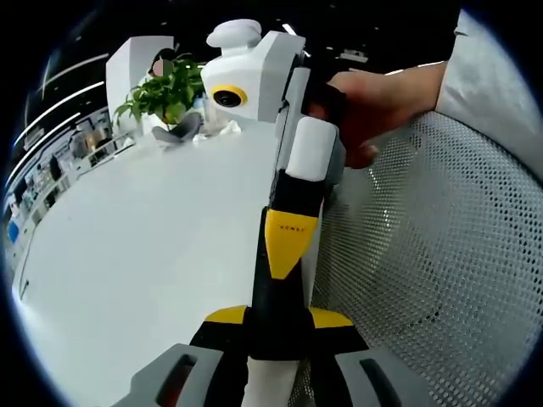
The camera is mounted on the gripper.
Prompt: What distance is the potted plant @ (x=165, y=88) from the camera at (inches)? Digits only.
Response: 14.2

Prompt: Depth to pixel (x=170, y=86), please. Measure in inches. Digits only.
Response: 13.5

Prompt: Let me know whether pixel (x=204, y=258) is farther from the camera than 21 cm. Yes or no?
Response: No

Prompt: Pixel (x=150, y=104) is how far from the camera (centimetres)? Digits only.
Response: 37.1

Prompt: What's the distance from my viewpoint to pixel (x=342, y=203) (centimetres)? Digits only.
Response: 21.5

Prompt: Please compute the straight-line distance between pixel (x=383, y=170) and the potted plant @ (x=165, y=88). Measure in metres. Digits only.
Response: 0.623

